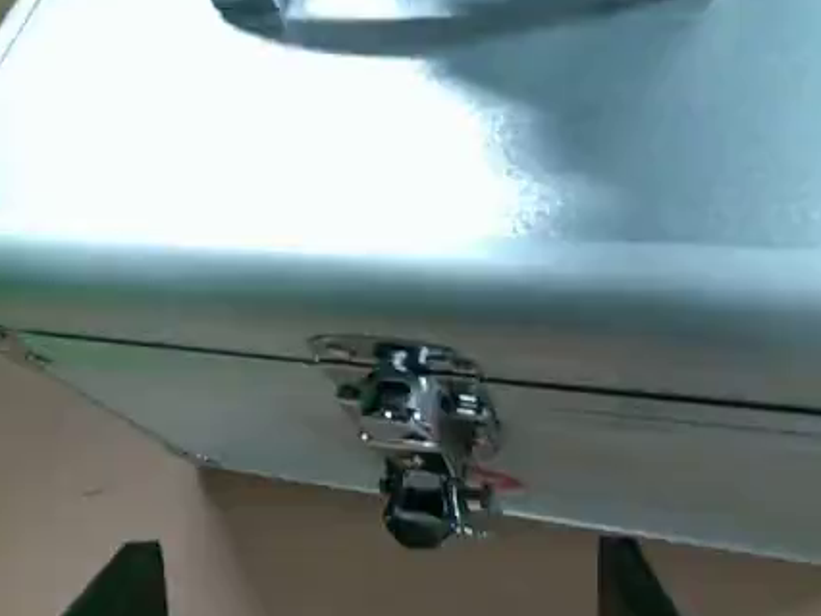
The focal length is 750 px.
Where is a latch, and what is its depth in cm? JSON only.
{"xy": [415, 399], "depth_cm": 14.0}
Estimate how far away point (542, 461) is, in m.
0.181
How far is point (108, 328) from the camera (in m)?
0.160
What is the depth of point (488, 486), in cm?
19.3
